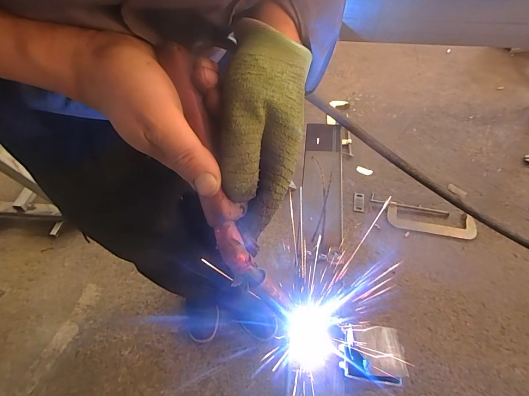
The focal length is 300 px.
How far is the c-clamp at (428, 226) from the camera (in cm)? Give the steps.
Edge pixels: (386, 213), (477, 229)
Physical size ≈ 36.2 cm
Size in pixels = sqrt((477 - 386)^2 + (229 - 213)^2) = 92 px
Distance = focal length * physical size / size in pixels = 300 * 36.2 / 92 = 118.0 cm
